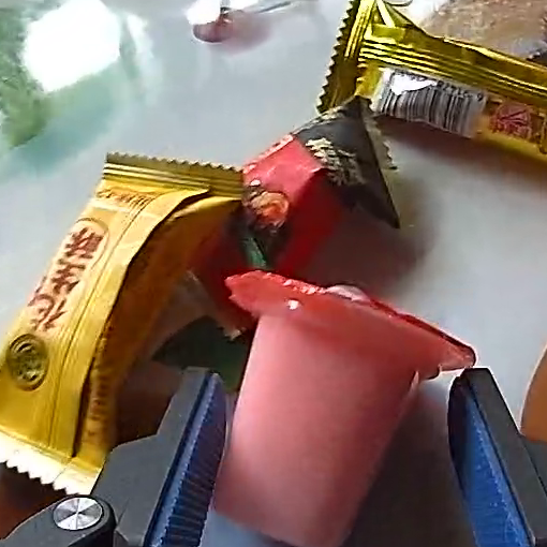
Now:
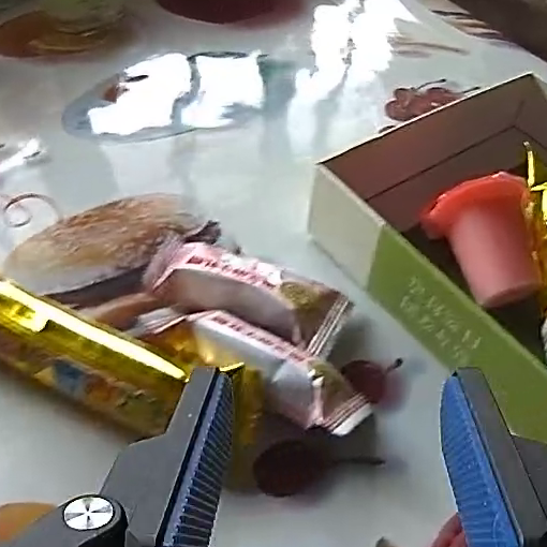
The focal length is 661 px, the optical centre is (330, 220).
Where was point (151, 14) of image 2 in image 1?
out of view
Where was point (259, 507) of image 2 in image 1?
out of view
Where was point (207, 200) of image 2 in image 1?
out of view
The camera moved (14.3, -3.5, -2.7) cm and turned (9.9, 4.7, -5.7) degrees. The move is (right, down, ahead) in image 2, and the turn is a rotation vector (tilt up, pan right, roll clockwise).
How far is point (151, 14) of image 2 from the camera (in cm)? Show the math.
In image 1: out of view, so can't triangulate
Estimated depth ≈ 39.6 cm
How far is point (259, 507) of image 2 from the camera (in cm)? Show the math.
In image 1: out of view, so can't triangulate
Estimated depth ≈ 18.9 cm
